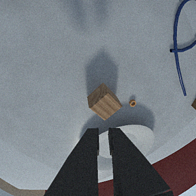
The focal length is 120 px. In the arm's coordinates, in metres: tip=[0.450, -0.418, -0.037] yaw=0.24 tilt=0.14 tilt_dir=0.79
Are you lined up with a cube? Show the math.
Cube: at (103, 102)
Where the gripper would land: (97, 111)
Error right in the image ≈ 0.006 m
Error up in the image ≈ 0.012 m
Image right, in the arm's axes = (cos(yaw), sin(yaw)) = (cos(0.24), sin(0.24)) = (0.971, 0.238)
Image up, in the arm's axes = (-sin(yaw), cos(yaw)) = (-0.238, 0.971)
Move = error right * image right + error up * image up = 0.006 * (0.971, 0.238) + 0.012 * (-0.238, 0.971) = (0.003, 0.013) m
Goal = tip + move = (0.450, -0.418) + (0.003, 0.013) = (0.453, -0.405) m
Length of the move = sqrt(0.003^2 + 0.013^2) = 0.013 m
Lined up (within 0.02 m)? 0.013 < 0.02, so yes
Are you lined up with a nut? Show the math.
Nut: at (133, 104)
Where the gripper would land: (97, 111)
Error right in the image ≈ 0.059 m
Error up in the image ≈ -0.011 m, ignoring height (the point only appears above the landing spot because of the viewpoint)
Image right, in the arm's axes = (cos(yaw), sin(yaw)) = (cos(0.24), sin(0.24)) = (0.971, 0.238)
Image up, in the arm's axes = (-sin(yaw), cos(yaw)) = (-0.238, 0.971)
Move = error right * image right + error up * image up = 0.059 * (0.971, 0.238) + (-0.011) * (-0.238, 0.971) = (0.060, 0.003) m
Goal = tip + move = (0.450, -0.418) + (0.060, 0.003) = (0.510, -0.415) m
Length of the move = sqrt(0.060^2 + 0.003^2) = 0.060 m
Lined up (within 0.02 m)? 0.060 >= 0.02, so no
